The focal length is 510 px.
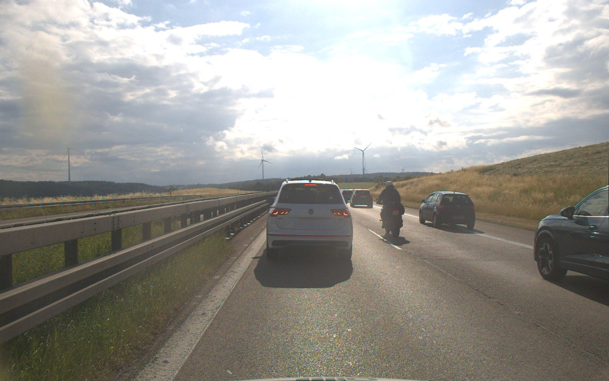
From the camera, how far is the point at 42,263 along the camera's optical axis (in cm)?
559

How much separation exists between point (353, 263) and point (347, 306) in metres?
3.92

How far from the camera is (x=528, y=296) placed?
292 inches

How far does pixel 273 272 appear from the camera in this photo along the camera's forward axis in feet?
31.8

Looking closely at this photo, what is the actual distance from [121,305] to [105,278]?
0.32m

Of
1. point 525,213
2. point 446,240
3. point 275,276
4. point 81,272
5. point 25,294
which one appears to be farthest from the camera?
point 525,213

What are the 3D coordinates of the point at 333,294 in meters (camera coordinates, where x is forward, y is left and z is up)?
(7.36, -0.35, -1.47)

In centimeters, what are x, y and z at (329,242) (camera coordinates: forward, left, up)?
(1003, -40, -103)

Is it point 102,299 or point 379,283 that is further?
point 379,283

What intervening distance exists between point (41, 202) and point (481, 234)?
2826 centimetres

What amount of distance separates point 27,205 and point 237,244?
22.1 meters

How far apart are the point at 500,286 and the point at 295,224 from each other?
3.95m

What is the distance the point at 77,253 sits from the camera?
556 cm

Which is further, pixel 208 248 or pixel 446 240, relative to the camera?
pixel 446 240

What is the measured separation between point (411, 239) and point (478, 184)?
164ft

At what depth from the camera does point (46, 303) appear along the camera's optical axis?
427 centimetres

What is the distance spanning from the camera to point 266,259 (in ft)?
35.4

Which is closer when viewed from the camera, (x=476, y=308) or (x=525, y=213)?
(x=476, y=308)

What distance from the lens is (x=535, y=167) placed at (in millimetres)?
75942

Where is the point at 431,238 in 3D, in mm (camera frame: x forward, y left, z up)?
(15967, -3798, -1516)

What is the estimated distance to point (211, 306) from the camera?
662 cm

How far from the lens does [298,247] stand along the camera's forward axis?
10.1 meters

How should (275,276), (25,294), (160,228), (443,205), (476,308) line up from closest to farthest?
(25,294), (476,308), (275,276), (160,228), (443,205)
